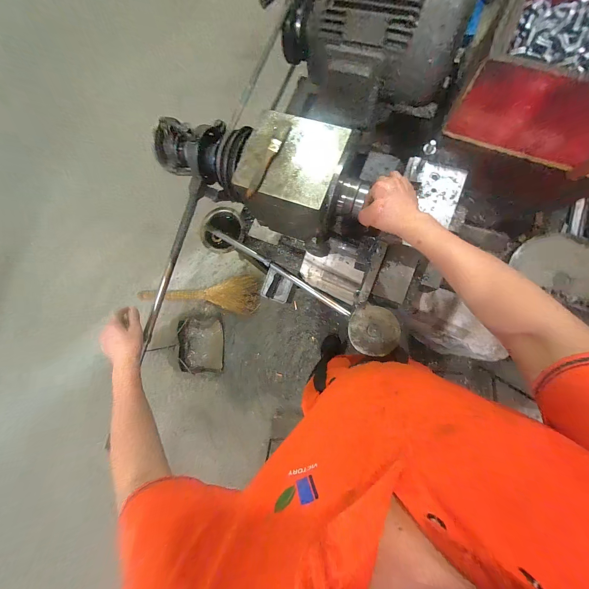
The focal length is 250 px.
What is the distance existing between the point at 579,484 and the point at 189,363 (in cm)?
156.4

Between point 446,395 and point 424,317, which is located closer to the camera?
point 446,395

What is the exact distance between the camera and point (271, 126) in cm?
44.7

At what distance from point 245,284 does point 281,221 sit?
0.830 meters

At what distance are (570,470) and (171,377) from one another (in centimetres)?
162.5

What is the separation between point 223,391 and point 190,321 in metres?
0.460

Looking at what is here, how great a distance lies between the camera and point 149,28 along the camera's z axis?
3.398 ft

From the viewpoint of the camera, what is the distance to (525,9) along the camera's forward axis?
0.431 m

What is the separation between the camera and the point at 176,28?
106.9cm

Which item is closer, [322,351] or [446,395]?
[446,395]

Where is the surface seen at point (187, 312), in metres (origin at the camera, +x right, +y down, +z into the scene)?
(-0.649, 0.108, 1.506)

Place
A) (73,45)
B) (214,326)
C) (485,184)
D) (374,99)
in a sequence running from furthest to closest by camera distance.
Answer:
(214,326) → (73,45) → (485,184) → (374,99)

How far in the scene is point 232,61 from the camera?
50.32 inches

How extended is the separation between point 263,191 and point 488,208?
0.605 metres

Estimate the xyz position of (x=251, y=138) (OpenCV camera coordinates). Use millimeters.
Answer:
(-79, -286, 454)

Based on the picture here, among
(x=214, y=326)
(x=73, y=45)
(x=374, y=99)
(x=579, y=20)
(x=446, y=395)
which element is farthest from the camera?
(x=214, y=326)

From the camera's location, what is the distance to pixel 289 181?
0.433 metres

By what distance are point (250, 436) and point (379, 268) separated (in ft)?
4.197

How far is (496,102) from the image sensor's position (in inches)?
16.58

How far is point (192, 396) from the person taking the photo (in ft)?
4.780

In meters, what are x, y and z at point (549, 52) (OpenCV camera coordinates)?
(0.422, -0.402, 0.411)

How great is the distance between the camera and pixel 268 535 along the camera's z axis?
20.1cm
